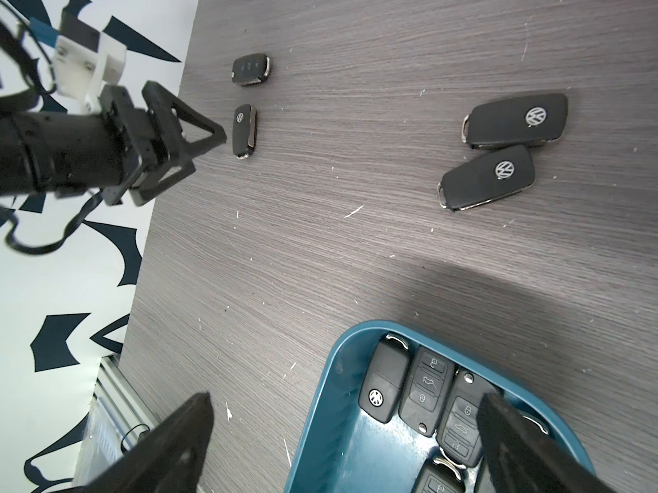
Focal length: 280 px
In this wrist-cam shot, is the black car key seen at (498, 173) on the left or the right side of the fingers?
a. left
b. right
b. right
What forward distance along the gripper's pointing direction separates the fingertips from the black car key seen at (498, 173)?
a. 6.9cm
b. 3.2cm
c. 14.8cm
c. 14.8cm
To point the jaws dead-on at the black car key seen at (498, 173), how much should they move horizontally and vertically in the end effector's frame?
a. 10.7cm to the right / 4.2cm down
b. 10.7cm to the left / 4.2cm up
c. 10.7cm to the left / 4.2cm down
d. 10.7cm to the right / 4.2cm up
d. 10.7cm to the right / 4.2cm up
